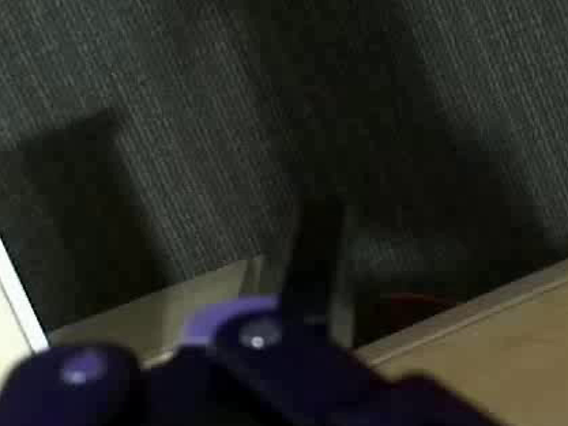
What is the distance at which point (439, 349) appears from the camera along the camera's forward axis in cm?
49.4

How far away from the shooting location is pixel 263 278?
1209 mm

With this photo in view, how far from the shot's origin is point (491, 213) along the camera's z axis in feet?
4.156

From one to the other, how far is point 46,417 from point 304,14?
1148 millimetres

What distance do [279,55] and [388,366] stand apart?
2.587 ft

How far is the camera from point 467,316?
0.492 metres

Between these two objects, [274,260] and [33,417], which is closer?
[33,417]

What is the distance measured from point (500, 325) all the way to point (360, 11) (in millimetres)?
791

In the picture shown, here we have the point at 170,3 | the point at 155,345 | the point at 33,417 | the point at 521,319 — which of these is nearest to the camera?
the point at 33,417

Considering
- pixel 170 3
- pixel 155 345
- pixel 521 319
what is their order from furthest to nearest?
pixel 170 3
pixel 155 345
pixel 521 319

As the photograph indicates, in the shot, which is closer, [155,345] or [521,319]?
[521,319]

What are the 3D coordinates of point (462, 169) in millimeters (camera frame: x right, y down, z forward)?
(227, -55, 1256)

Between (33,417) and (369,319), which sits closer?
(33,417)

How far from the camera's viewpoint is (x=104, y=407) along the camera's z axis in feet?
0.352

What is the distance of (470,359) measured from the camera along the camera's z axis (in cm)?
49.5

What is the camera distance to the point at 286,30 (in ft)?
4.026

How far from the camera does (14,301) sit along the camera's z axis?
576 millimetres

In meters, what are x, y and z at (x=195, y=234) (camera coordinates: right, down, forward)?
(-0.107, 0.026, 1.287)

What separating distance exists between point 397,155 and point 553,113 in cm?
20.8

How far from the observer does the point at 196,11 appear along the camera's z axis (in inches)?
48.29

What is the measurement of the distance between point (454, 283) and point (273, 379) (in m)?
1.202

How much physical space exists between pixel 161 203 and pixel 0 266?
2.324 ft

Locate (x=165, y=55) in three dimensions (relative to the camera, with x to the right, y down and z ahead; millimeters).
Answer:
(-140, -193, 1240)
